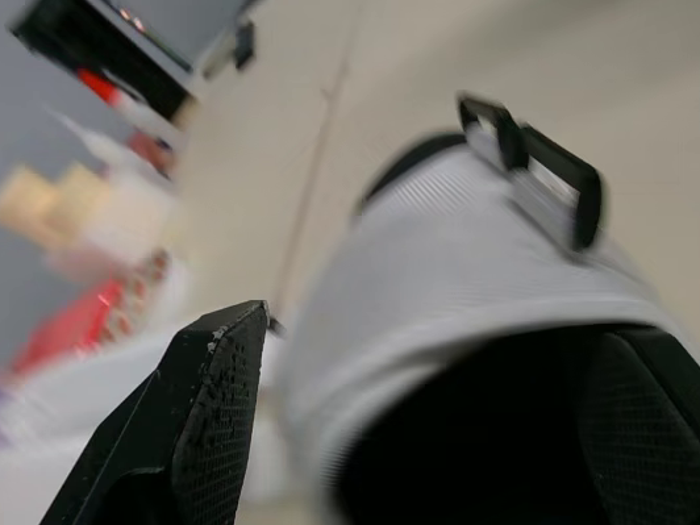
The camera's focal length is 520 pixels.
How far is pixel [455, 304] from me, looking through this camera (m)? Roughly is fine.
Pixel [455, 304] sits about 0.09m away.

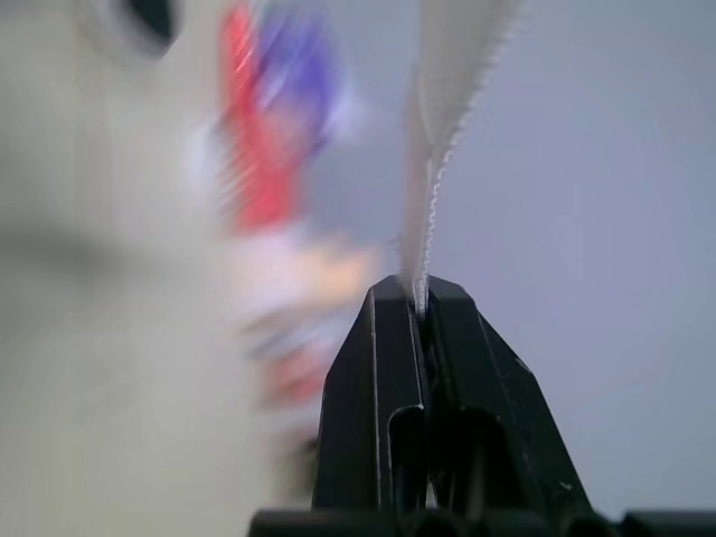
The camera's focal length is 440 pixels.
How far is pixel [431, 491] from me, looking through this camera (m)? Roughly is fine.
Pixel [431, 491] sits about 0.07m away.

